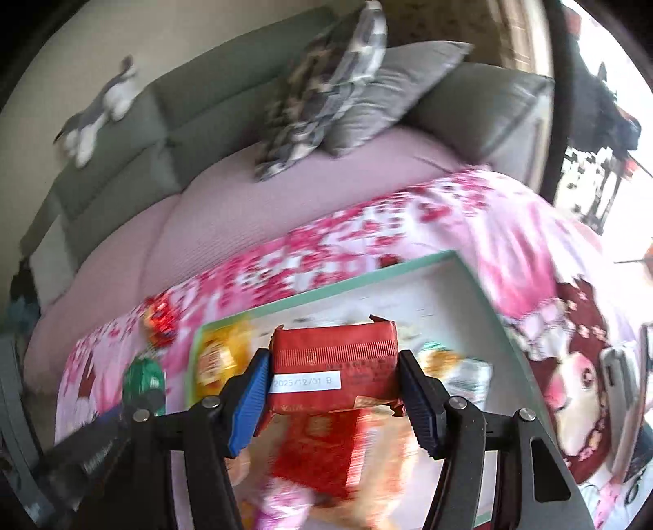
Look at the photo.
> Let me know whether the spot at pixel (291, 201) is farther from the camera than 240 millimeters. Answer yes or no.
Yes
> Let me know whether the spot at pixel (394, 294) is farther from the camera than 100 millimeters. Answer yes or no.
Yes
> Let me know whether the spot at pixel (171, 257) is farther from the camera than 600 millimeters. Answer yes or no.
No
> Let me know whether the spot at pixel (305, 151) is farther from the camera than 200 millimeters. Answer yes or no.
Yes
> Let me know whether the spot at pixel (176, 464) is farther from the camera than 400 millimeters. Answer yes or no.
No
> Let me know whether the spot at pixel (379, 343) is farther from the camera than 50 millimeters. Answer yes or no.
Yes
